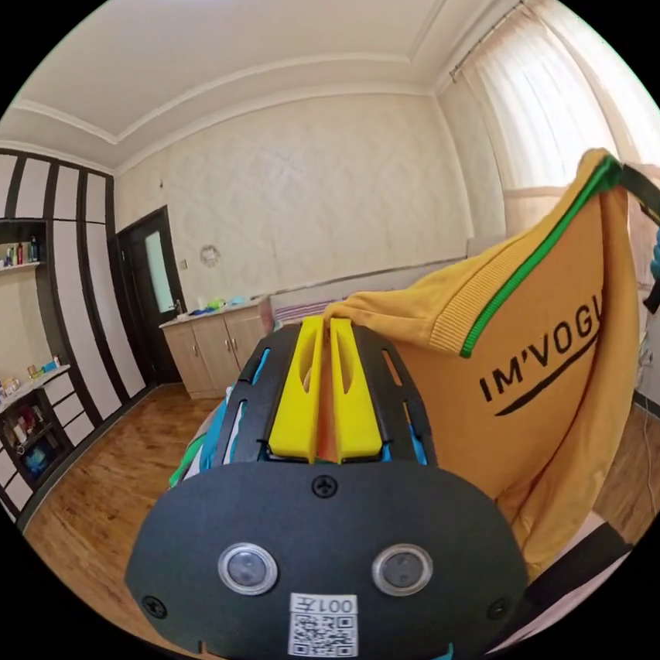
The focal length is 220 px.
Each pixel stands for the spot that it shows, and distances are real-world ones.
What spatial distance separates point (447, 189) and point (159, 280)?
11.594ft

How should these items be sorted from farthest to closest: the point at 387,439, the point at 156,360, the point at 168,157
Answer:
the point at 156,360 → the point at 168,157 → the point at 387,439

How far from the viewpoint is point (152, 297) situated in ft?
7.275

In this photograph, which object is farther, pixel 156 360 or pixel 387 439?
pixel 156 360

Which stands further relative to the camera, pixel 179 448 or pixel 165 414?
pixel 165 414

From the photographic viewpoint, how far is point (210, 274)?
2098 millimetres

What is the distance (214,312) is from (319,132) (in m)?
2.097

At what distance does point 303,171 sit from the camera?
5.961 feet

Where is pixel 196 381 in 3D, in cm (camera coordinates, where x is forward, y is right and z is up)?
(200.4, -138.8, -55.2)

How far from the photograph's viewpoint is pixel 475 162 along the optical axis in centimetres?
153.8

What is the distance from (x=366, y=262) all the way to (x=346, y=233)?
35.6 cm

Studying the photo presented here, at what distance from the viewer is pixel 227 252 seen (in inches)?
80.21

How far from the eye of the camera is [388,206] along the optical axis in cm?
193.9

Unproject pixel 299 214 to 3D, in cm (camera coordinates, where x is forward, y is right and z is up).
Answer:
(195.0, -30.9, 112.9)

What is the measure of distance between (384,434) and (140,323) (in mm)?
3421

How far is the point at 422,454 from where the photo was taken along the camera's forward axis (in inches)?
2.43

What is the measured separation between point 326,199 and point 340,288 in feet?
3.001

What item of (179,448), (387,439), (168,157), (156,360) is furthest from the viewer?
(156,360)

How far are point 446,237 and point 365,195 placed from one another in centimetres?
98.0

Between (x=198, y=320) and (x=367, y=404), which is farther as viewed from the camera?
(x=198, y=320)

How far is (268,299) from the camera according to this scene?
2117 millimetres

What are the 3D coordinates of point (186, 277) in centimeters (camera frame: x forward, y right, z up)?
(210.7, -163.0, 57.5)

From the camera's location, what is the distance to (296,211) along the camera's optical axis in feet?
6.366
